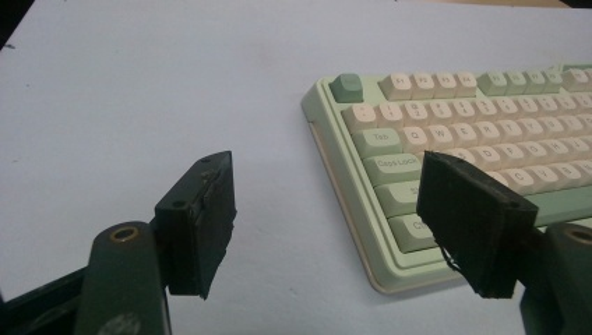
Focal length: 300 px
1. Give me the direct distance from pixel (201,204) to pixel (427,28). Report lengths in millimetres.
384 mm.
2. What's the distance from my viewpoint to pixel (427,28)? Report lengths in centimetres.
36 cm.
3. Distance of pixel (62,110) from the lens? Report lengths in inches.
8 in.
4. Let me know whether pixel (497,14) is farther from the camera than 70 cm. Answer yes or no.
No.
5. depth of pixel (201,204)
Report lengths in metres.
0.07 m.
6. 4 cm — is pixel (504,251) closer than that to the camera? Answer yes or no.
No.
